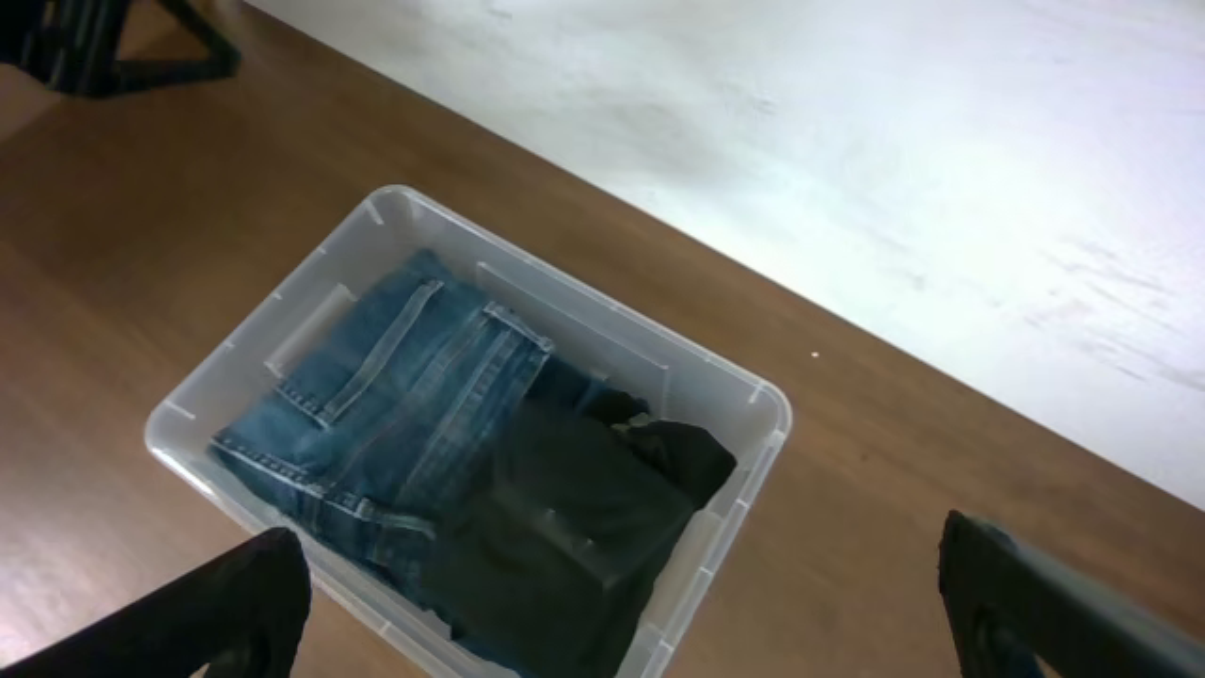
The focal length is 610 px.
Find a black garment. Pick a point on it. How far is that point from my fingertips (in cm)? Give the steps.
Where the fingertips would meet: pixel (595, 561), depth ~ 9.5 cm
Black garment: pixel (554, 548), depth ~ 37.4 cm
Forward = object depth - fingertip depth = 37.4 - 9.5 = 27.9 cm
Right of the fingertips ~ -2.6 cm
Down from the fingertips ~ 9.5 cm
Straight-line distance = sqrt(forward**2 + right**2 + down**2) = sqrt(27.9**2 + (-2.6)**2 + 9.5**2) = 29.6 cm
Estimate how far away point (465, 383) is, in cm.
48.4
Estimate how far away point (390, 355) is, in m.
0.485
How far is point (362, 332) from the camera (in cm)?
48.9
